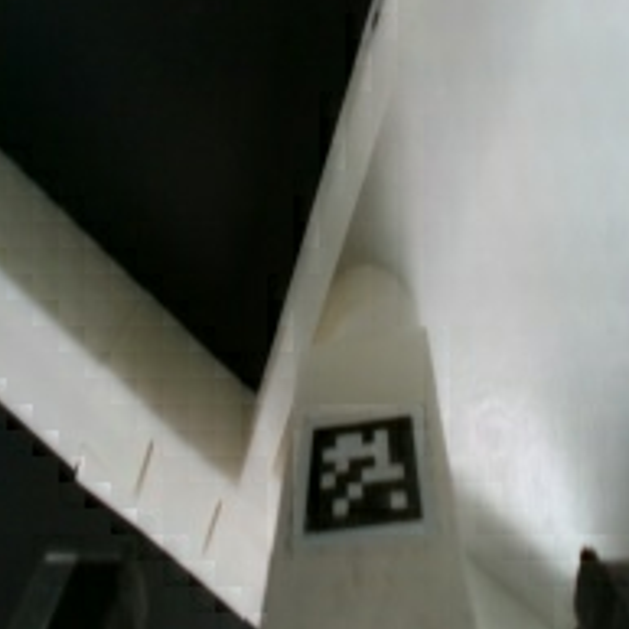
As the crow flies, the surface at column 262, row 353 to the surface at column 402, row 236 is 46 mm.
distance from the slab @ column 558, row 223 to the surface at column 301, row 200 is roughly 70 mm
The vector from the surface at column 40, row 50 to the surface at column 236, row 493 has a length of 86 mm.
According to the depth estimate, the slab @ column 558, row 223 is 137 mm from the camera.
